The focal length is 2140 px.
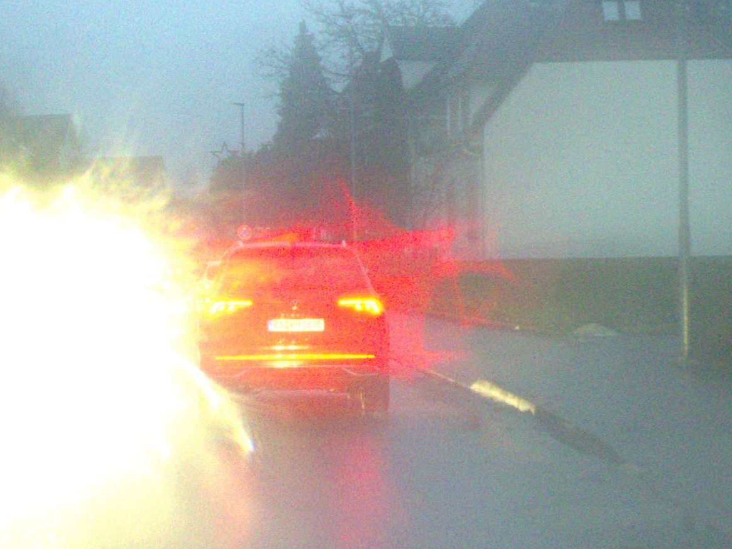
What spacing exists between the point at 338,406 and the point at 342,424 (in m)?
0.18

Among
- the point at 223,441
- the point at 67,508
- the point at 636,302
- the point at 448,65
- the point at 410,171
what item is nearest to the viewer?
the point at 67,508

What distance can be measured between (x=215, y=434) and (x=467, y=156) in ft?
157

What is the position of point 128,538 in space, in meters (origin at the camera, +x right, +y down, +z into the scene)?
(-1.33, 1.46, 12.00)

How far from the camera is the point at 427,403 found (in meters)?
19.2

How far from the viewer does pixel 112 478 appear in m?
15.2

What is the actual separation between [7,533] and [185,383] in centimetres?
703

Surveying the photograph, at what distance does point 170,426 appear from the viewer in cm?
1925

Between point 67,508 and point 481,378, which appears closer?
point 67,508

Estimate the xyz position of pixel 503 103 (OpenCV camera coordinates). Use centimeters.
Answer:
(409, -505, 6357)

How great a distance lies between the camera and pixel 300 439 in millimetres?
19105

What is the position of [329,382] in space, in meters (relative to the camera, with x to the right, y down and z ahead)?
(-0.33, 0.96, 19.16)

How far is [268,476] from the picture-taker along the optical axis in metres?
19.1

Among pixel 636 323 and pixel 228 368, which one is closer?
pixel 228 368

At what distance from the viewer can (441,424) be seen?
63.1ft

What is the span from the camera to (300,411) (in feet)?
62.8

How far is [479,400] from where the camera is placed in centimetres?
1917

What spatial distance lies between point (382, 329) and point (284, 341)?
88 centimetres

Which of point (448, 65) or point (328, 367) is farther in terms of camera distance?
point (448, 65)

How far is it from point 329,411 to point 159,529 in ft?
23.4

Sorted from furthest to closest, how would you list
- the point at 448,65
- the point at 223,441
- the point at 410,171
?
the point at 448,65 > the point at 410,171 > the point at 223,441

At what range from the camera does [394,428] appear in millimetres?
19175

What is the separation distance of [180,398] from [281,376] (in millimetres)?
927
